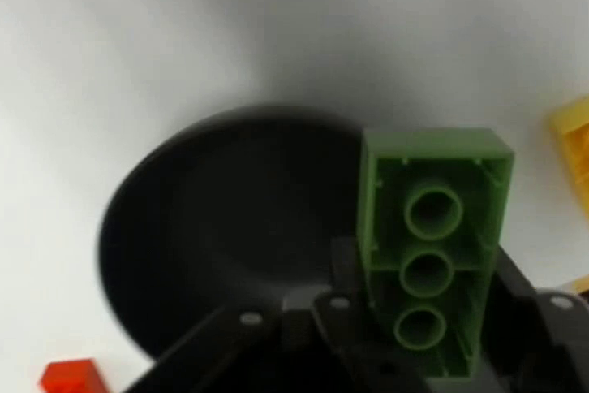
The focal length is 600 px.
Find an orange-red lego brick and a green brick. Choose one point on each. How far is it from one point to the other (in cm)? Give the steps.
Orange-red lego brick: at (73, 385), depth ~ 38.5 cm
Green brick: at (434, 170), depth ~ 14.4 cm
Offset in the image plane ~ 21.1 cm
Depth offset = 38.5 - 14.4 = 24.1 cm
Total distance = sqrt(offset in the image plane**2 + depth offset**2) = sqrt(21.1**2 + 24.1**2) = 32.0 cm
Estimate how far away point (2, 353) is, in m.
0.396
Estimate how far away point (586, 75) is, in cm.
28.5
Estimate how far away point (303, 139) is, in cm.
27.7
